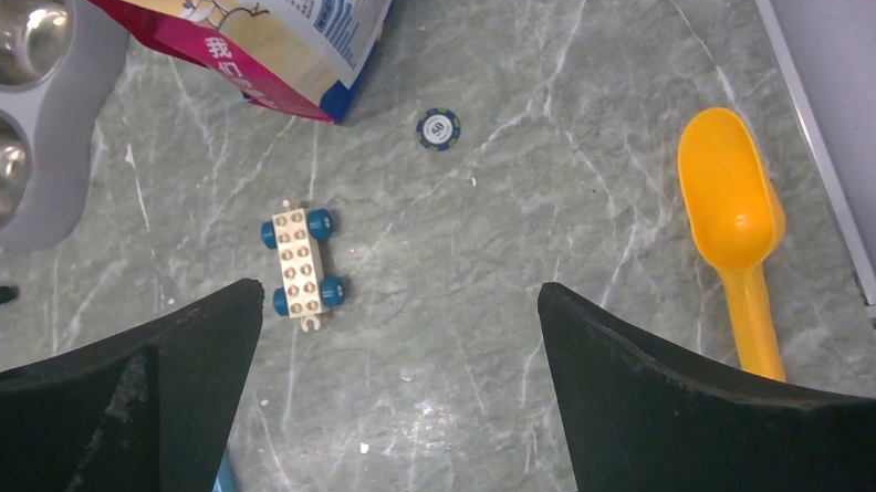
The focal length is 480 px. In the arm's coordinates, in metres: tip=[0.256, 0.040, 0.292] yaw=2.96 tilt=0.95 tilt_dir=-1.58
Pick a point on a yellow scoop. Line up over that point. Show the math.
Yellow scoop: pixel (729, 203)
Where the gripper would land: (484, 270)
Error right in the picture: about 0.189 m
Error up in the picture: about 0.053 m
Picture right, in the arm's axes = (cos(yaw), sin(yaw)) = (cos(2.96), sin(2.96)) = (-0.984, 0.181)
Picture up, in the arm's axes = (-sin(yaw), cos(yaw)) = (-0.181, -0.984)
Move = error right * picture right + error up * picture up = 0.189 * (-0.984, 0.181) + 0.053 * (-0.181, -0.984) = (-0.196, -0.018) m
New position = tip + move = (0.256, 0.040) + (-0.196, -0.018) = (0.060, 0.022) m
Length of the move = sqrt((-0.196)^2 + (-0.018)^2) = 0.197 m
Lined up before the move (within 0.02 m)? 0.197 >= 0.02, so no
